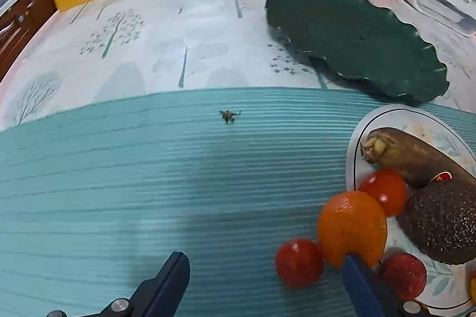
The span of the small red tomato at pixel 299,257 from edge to edge is 2.6 cm.
The scene depth at the small red tomato at pixel 299,257 is 12.6 cm.
As the crow flies, the large orange at pixel 353,225 to the small red tomato at pixel 299,257 is 3.2 cm.
The range from the camera to the large orange at pixel 353,225 is 11.9 cm.
